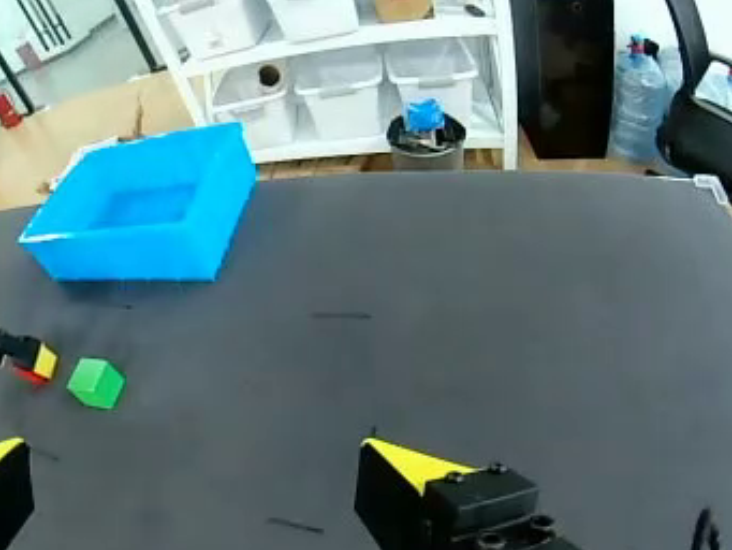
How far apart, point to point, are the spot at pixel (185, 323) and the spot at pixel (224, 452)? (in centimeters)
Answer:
Approximately 13.0 cm
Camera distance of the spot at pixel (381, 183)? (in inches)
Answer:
Approximately 18.0 in
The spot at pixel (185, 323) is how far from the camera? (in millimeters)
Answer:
Approximately 363 mm
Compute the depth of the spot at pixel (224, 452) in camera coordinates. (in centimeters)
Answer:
Approximately 28.0 cm
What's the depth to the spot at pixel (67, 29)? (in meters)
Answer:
Approximately 2.804 m
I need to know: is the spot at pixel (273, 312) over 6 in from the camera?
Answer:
Yes
